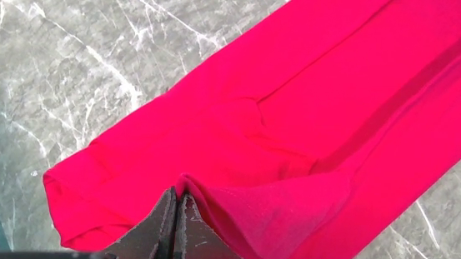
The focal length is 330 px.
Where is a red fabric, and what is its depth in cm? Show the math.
Position in the image: (313, 128)
Edge pixels: (223, 48), (364, 246)
Span in the image = sqrt((364 - 223)**2 + (246 - 48)**2) = 243 px
Physical span ~ 26.6 cm
Depth = focal length * physical span / span in the image = 330 * 26.6 / 243 = 36.1 cm
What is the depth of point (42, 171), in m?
0.36
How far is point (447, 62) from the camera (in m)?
0.38
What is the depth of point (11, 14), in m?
0.43
